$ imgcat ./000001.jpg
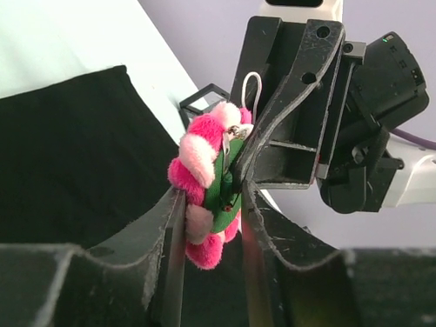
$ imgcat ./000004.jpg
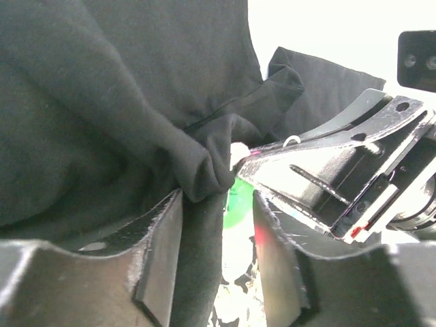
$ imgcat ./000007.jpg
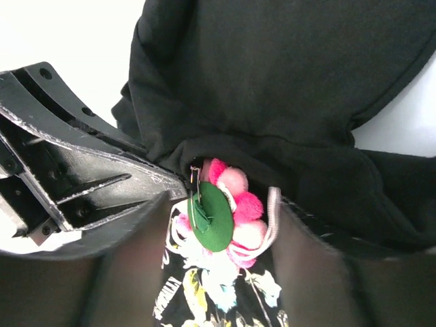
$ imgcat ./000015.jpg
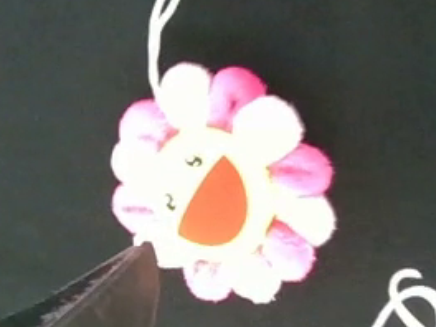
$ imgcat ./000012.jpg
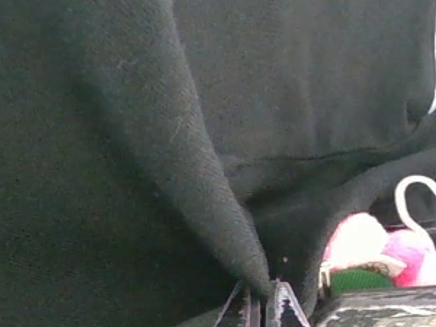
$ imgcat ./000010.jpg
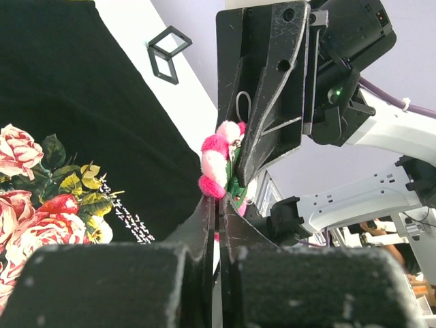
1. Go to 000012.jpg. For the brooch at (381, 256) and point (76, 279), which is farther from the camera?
the brooch at (381, 256)
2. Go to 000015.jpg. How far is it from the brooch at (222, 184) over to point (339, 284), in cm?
around 4.6 cm
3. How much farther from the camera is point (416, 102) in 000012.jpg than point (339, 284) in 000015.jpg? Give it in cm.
3.1 cm
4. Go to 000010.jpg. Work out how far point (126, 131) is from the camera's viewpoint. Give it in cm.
around 42.2 cm
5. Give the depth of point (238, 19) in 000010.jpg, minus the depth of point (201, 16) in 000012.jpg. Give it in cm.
4.1 cm
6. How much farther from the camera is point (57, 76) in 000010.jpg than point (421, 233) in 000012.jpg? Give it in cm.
19.1 cm
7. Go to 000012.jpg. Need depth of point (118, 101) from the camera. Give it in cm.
around 11.0 cm
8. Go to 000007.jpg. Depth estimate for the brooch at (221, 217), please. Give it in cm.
around 14.9 cm
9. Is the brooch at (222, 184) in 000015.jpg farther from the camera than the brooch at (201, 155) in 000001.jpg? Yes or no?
yes
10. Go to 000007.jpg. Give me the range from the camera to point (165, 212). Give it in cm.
around 12.9 cm
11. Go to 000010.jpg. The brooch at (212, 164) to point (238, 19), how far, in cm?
around 11.5 cm
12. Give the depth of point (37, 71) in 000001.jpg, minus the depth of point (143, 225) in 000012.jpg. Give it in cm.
20.5 cm
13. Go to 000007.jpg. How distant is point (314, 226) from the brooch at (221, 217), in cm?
around 6.7 cm
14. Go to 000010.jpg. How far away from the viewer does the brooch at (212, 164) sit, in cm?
around 13.3 cm
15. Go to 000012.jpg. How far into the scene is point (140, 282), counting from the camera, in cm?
around 12.6 cm
